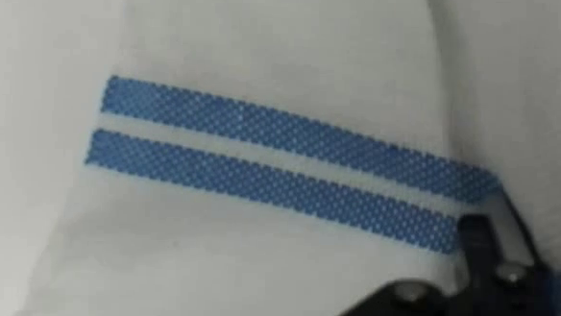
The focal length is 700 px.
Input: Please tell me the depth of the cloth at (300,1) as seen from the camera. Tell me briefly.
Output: Depth: 180 millimetres.
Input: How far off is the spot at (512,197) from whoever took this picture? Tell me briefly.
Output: Its depth is about 151 millimetres.
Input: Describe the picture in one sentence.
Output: A white cloth with two parallel blue stripes lies on a pale surface, with part of a black gripper at the lower right.
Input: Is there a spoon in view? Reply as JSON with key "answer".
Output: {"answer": "no"}
